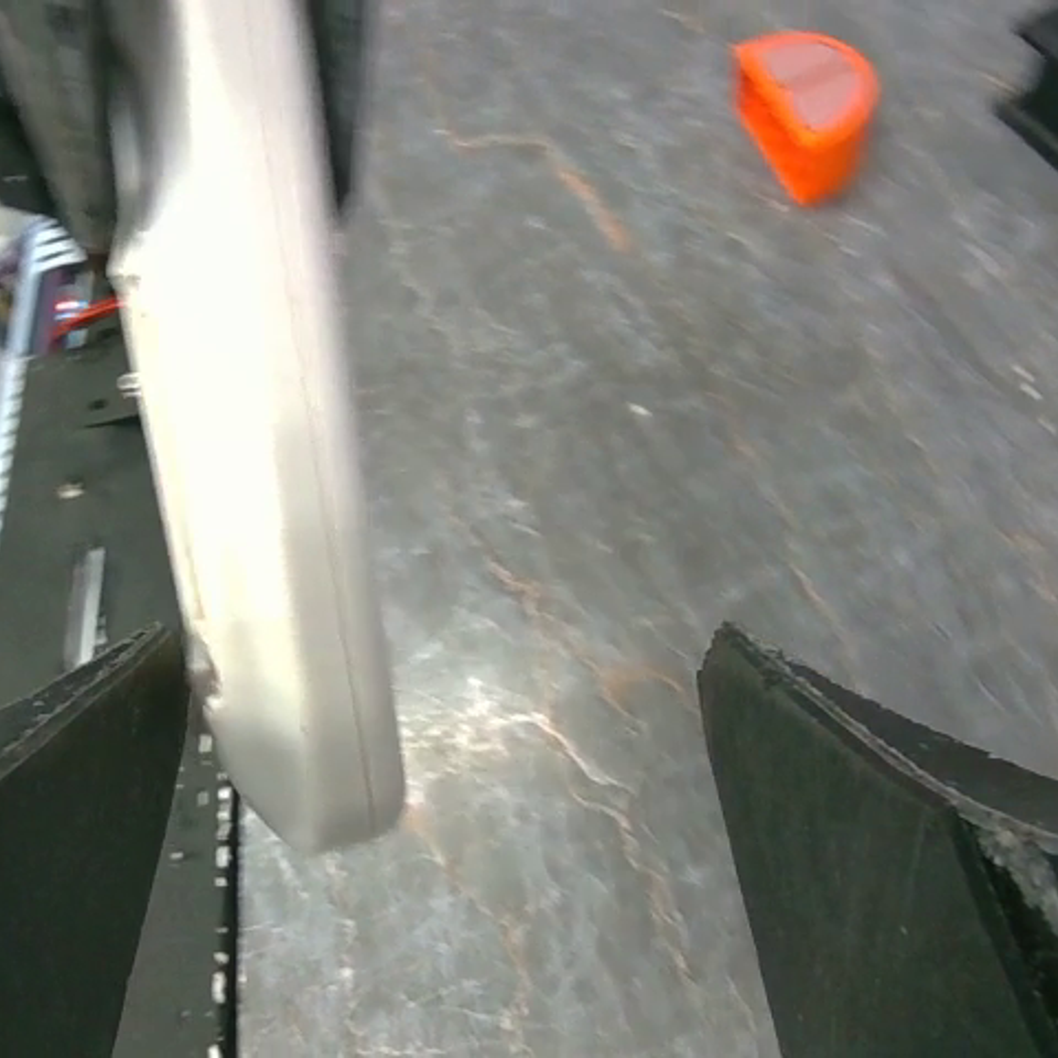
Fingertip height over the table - 17 cm
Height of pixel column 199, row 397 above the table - 23 cm
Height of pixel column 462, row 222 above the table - 0 cm
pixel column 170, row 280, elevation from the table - 24 cm
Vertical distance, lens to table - 31 cm
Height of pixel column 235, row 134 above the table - 25 cm
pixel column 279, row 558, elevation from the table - 22 cm
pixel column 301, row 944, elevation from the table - 0 cm
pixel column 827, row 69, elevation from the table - 3 cm
